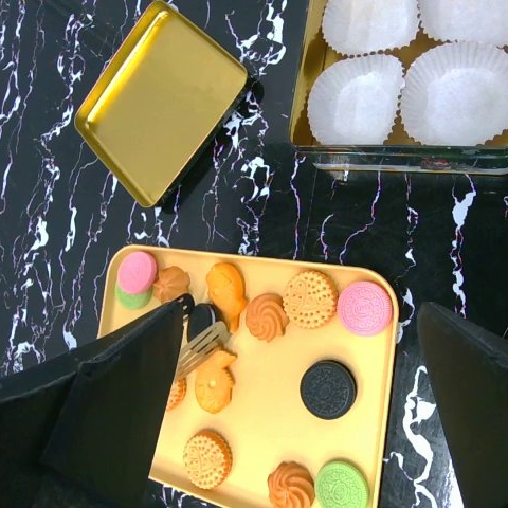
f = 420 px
To line the tray located at (268, 425) up with the gripper, the robot's other arm would have to move it in this image to the right.
Compared with the jaws, the black round cookie located at (328, 383) is further to the right in the image.
The move from the orange cookie located at (310, 296) to the tray located at (268, 425) in camera left/right, up/down and forward/back is 1.4 inches left, 4.5 inches down and 0.6 inches forward.
